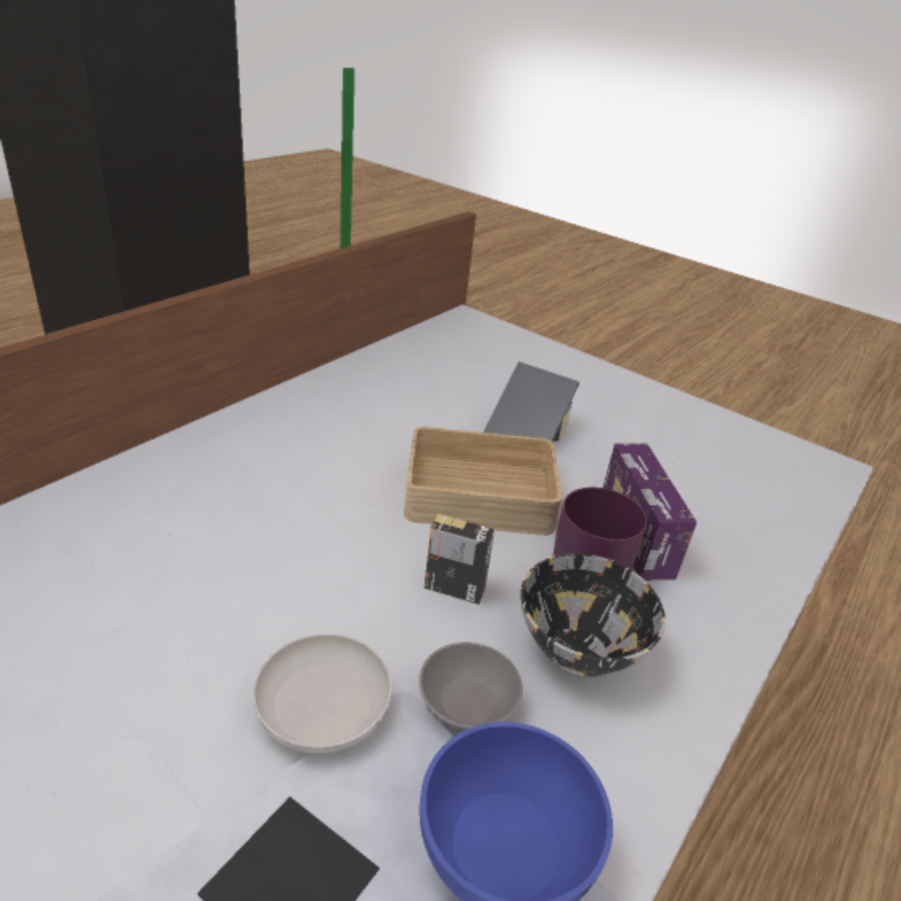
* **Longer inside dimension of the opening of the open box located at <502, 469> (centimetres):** 19.3
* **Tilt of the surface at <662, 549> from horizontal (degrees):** 90
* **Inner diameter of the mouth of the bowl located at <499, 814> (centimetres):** 14.6
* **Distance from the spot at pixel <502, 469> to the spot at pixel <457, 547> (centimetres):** 28.3
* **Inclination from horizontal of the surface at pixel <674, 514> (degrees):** 2
